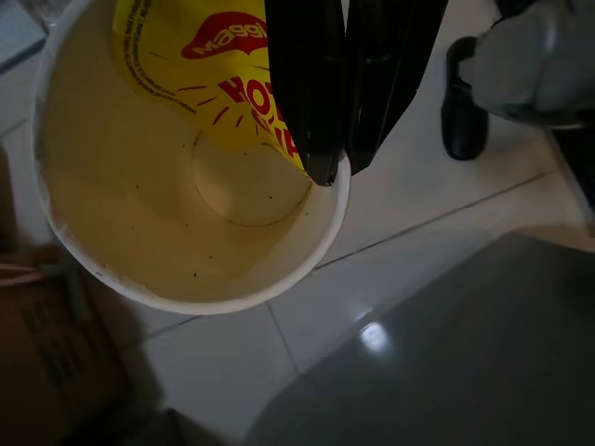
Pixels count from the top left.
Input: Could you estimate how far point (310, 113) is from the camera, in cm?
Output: 7.4 centimetres.
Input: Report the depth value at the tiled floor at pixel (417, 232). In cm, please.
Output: 59.6 centimetres.
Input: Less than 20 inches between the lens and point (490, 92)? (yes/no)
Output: Yes.
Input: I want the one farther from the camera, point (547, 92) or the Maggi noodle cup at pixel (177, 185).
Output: Point (547, 92).
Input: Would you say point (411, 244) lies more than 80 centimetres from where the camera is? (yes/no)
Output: No.
